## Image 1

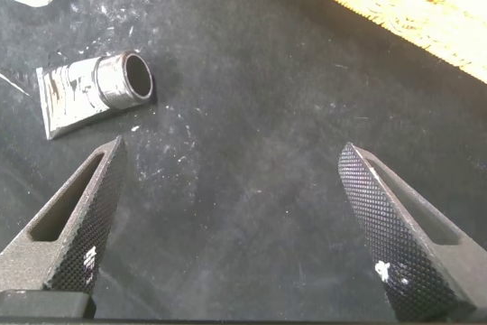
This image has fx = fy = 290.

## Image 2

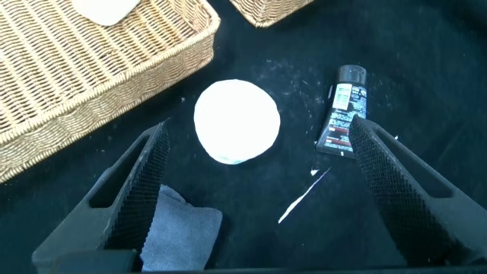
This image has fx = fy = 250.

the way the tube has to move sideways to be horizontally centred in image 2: left.
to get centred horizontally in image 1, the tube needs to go right.
